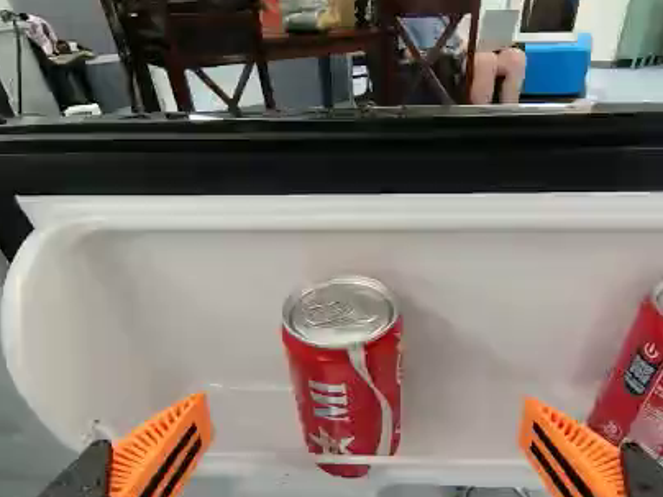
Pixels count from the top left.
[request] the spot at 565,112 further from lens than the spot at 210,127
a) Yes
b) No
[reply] b)
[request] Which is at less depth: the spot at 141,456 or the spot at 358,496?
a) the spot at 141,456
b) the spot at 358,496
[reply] a)
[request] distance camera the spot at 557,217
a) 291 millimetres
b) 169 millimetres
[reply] b)
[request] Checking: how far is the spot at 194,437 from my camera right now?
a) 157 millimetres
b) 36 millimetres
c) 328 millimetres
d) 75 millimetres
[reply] a)
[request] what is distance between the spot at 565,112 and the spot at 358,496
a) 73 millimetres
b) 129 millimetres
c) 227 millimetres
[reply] c)
